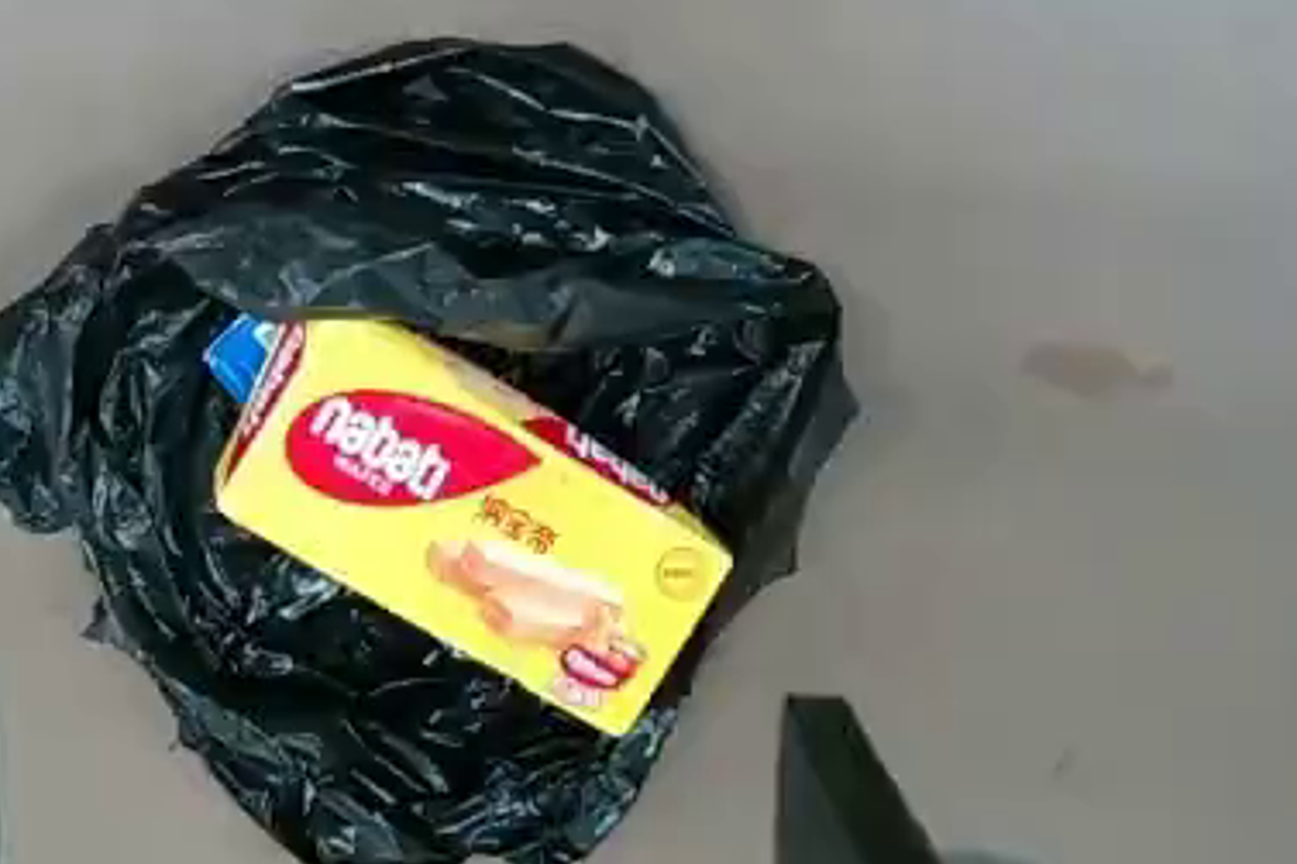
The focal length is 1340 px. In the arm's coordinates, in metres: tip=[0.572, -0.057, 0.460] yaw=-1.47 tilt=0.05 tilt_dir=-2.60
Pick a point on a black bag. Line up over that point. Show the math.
Black bag: at (500, 197)
Where the gripper would land: (437, 274)
Error right in the image ≈ 0.026 m
Error up in the image ≈ 0.015 m
Image right, in the arm's axes = (cos(yaw), sin(yaw)) = (cos(-1.47), sin(-1.47)) = (0.101, -0.995)
Image up, in the arm's axes = (-sin(yaw), cos(yaw)) = (0.995, 0.101)
Move = error right × image right + error up × image up = 0.026 × (0.101, -0.995) + 0.015 × (0.995, 0.101) = (0.018, -0.024) m
Target = tip + move = (0.572, -0.057) + (0.018, -0.024) = (0.590, -0.081) m
Distance to move = √(0.018² + (-0.024)²) = 0.030 m
Already lined up (within 0.02 m)? 0.030 ≥ 0.02, so no
